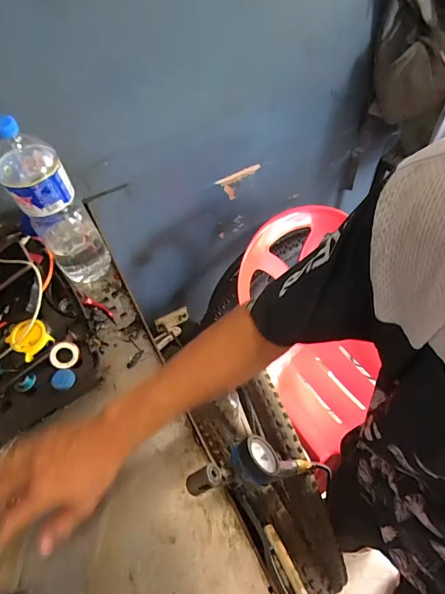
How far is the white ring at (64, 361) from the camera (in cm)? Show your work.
Endpoints: (48, 355), (79, 355)
Physical span ~ 4.6 cm
Apparent span = 79 - 48 = 31 px
Focal length ~ 390 px
Depth = focal length * physical span / apparent span = 390 * 4.6 / 31 = 57.9 cm
